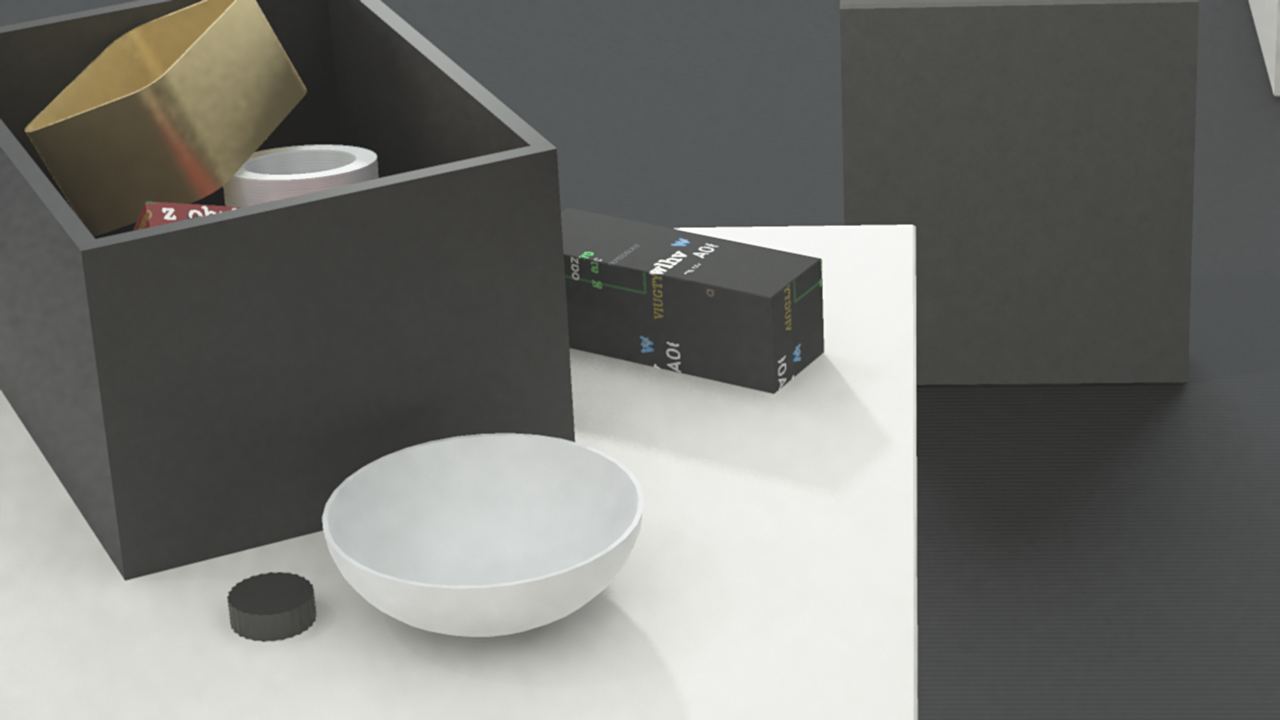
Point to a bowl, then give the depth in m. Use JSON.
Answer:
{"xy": [484, 531], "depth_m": 2.016}

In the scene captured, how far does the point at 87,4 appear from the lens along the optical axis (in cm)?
538.3

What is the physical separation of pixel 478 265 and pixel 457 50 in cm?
312.0

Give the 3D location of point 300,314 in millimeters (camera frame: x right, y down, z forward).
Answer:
(-204, -27, 1986)

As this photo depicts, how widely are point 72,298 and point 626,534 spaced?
1.188 ft

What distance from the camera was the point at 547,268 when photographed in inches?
80.54

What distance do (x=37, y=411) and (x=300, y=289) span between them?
0.861 feet

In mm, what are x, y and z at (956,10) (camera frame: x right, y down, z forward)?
(362, -400, 3778)

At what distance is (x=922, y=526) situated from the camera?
3684mm

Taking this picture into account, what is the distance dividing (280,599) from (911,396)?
472mm

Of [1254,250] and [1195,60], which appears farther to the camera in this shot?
[1254,250]

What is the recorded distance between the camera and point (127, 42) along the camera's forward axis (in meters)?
2.282

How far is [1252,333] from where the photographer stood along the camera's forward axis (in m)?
4.084

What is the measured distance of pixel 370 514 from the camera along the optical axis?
6.534 feet

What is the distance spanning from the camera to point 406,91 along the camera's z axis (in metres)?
2.223

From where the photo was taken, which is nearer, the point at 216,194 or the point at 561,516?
the point at 561,516

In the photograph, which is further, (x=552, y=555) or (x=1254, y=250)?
(x=1254, y=250)

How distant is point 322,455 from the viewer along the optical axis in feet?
6.660

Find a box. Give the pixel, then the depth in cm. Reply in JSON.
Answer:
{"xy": [691, 301], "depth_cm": 219.5}
